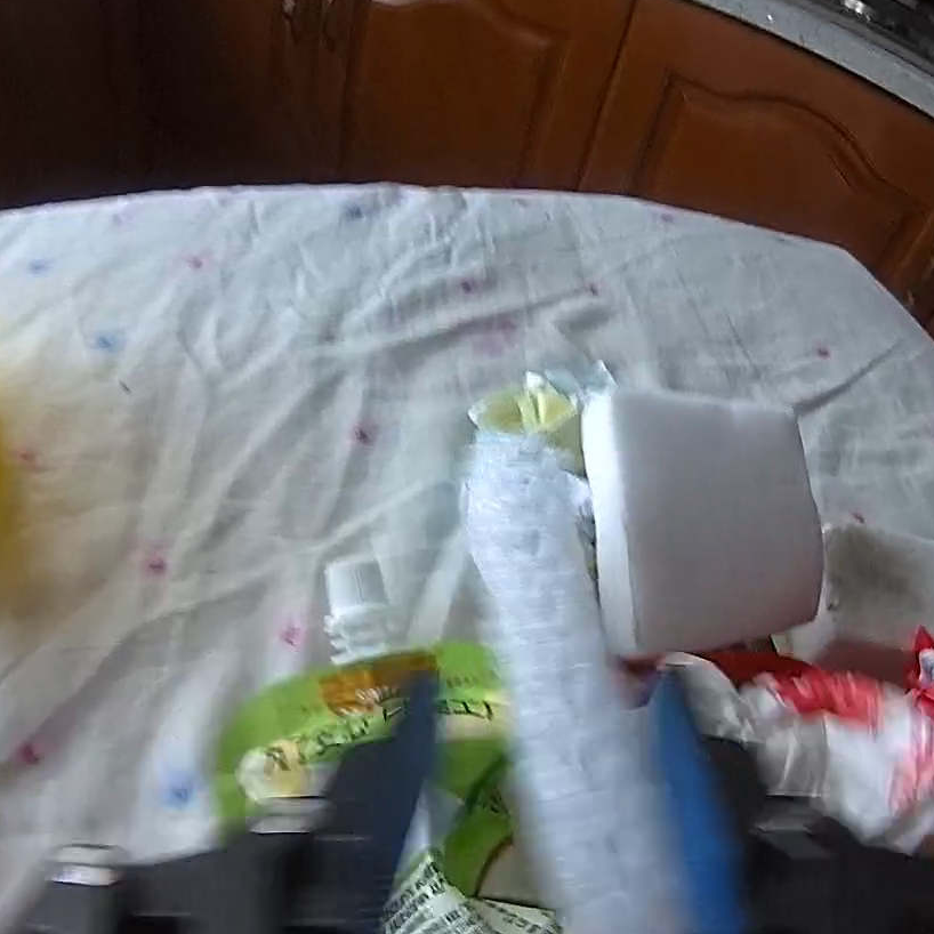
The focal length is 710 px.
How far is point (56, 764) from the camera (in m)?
0.145
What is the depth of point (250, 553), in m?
0.198
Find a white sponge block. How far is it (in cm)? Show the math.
Position in the image: (703, 506)
Edge pixels: (692, 395), (718, 645)
Span in the image = sqrt((718 - 692)^2 + (645 - 395)^2) = 251 px
Physical span ≈ 5.9 cm
Distance from the camera = focal length * physical span / span in the image = 710 * 5.9 / 251 = 16.7 cm
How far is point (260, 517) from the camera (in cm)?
20.6
